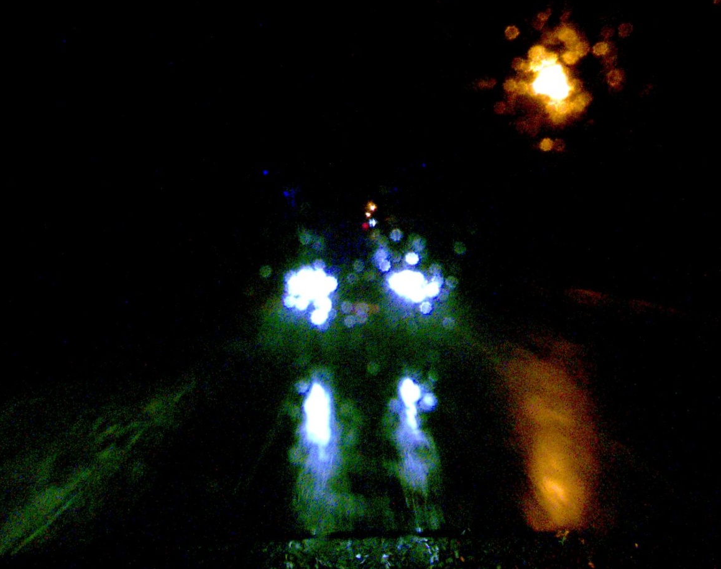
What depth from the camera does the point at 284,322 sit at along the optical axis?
38.1 ft

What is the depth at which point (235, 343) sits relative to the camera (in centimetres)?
918

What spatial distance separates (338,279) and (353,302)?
16.8 inches

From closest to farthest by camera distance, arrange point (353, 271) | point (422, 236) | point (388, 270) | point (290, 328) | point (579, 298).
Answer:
point (353, 271) → point (388, 270) → point (290, 328) → point (579, 298) → point (422, 236)

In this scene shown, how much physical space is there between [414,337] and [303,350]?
5.92ft

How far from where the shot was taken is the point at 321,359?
27.0ft

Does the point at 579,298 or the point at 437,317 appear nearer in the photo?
the point at 437,317

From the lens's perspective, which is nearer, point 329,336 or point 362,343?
point 362,343

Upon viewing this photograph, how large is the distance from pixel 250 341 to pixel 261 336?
1.69 ft

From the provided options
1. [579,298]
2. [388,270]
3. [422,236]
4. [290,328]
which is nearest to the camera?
[388,270]

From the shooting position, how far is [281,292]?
1811 centimetres

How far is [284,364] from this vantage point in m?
7.85

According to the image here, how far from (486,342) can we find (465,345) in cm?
48

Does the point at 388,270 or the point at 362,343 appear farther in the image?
the point at 388,270

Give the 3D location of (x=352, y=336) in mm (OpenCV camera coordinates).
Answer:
(-133, 829, 9176)

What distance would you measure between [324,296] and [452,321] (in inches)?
137

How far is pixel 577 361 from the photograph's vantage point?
7.53 metres

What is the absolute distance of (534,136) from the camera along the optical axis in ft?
66.9

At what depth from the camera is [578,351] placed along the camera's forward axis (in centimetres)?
811

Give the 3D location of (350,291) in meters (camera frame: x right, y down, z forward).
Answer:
(-0.16, 0.10, 8.71)

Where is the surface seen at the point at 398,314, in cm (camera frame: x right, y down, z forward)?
(60, 48, 895)

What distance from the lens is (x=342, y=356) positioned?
27.1 feet

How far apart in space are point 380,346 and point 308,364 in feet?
4.16
